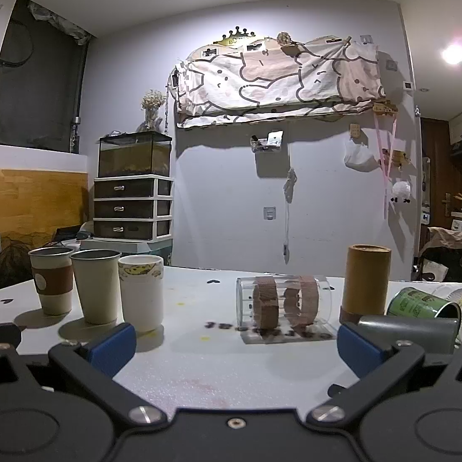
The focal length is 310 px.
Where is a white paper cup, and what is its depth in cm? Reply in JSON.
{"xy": [140, 272], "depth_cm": 40.5}
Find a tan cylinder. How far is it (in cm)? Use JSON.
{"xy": [368, 262], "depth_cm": 43.0}
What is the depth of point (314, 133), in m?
1.299
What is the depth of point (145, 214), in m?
1.318
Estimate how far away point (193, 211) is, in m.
1.495
